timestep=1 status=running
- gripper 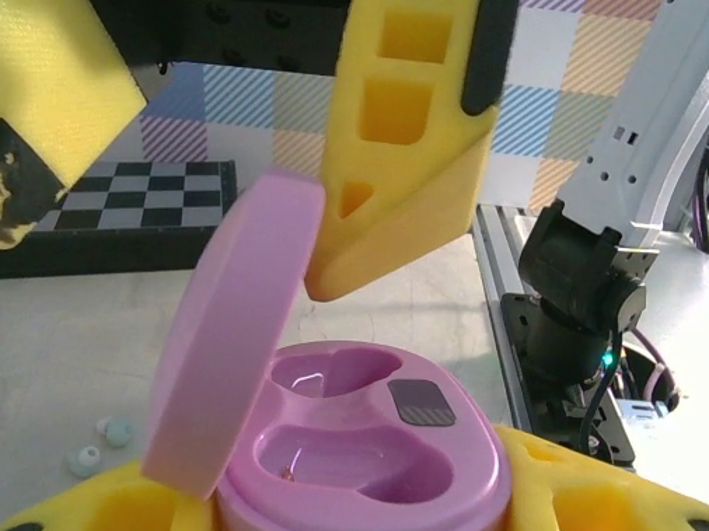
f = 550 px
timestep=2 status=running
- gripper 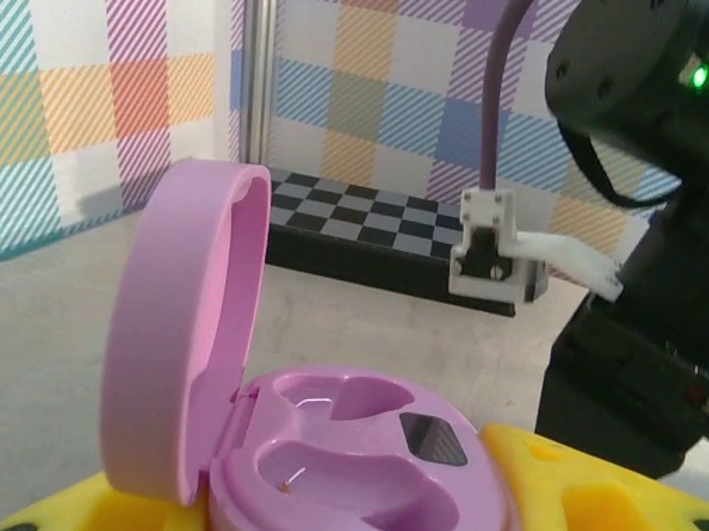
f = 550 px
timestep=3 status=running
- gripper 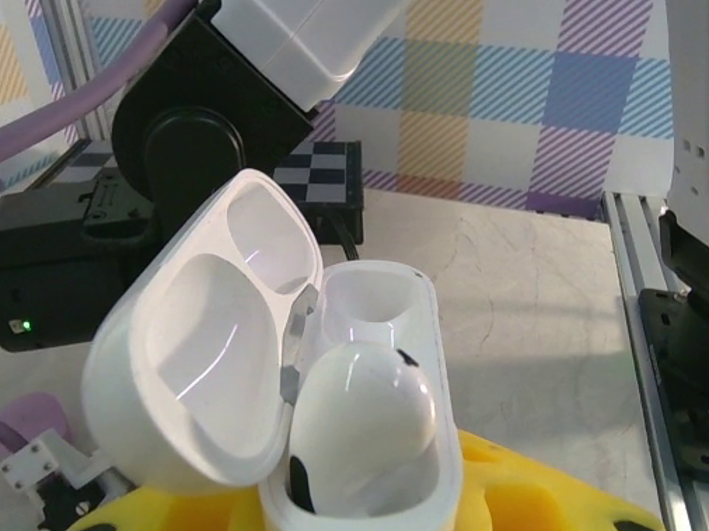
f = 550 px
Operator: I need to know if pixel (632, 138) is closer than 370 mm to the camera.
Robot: no
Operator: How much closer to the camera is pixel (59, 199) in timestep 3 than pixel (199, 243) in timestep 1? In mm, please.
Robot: 320 mm
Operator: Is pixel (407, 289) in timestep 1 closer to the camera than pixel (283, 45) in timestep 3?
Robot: no
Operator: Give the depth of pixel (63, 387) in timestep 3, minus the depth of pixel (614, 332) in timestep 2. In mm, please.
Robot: 210 mm
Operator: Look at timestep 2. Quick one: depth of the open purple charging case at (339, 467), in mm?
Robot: 72 mm
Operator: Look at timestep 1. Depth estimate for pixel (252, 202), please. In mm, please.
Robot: 63 mm
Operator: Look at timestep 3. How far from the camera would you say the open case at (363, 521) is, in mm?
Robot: 52 mm
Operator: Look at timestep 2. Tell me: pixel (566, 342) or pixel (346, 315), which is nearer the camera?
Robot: pixel (566, 342)
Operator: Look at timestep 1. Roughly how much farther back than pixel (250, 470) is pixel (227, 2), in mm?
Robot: 70 mm
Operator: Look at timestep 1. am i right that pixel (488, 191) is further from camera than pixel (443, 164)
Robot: yes
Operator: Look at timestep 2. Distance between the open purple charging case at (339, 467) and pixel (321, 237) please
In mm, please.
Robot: 516 mm
